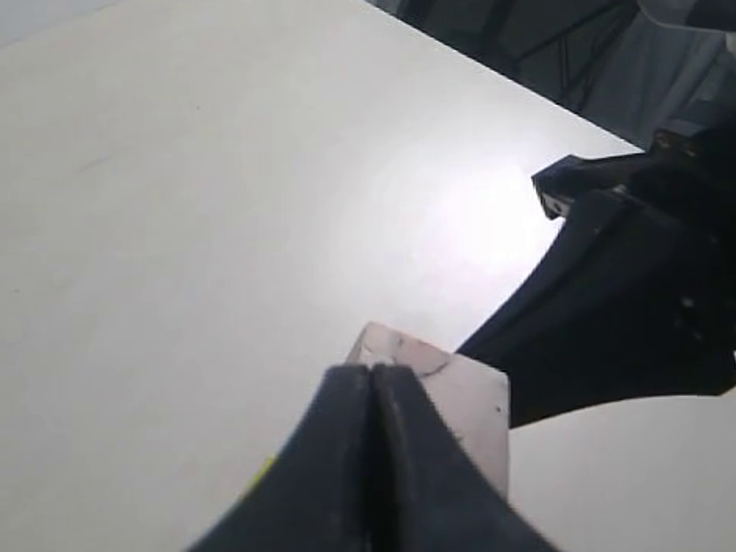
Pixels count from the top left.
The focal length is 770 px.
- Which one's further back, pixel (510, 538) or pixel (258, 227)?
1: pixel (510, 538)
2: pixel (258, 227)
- 2
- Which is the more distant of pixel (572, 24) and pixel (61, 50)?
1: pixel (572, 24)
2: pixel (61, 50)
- 1
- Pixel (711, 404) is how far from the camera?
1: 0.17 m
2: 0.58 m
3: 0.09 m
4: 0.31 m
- 2
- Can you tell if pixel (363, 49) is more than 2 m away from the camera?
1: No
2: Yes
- 1
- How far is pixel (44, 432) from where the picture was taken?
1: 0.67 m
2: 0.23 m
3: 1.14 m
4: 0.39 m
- 4
